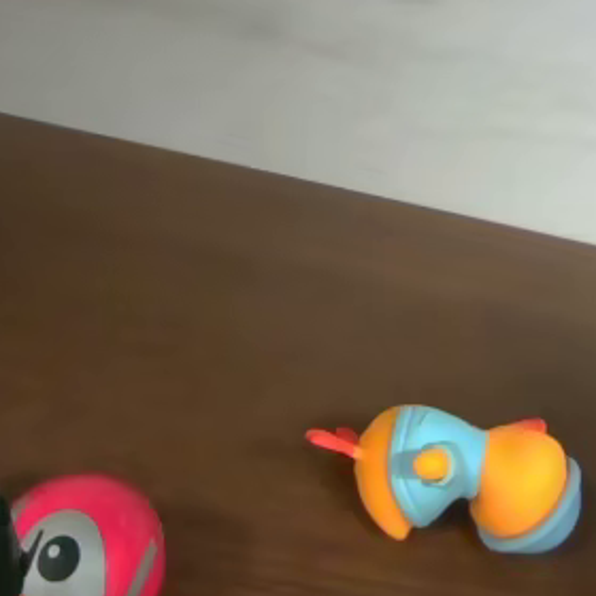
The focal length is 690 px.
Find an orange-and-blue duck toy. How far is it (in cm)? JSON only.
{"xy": [431, 460], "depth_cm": 28.2}
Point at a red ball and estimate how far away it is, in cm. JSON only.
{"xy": [86, 522], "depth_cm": 21.7}
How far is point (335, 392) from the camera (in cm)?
38.3
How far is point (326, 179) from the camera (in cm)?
62.4
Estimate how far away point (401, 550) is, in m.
0.300
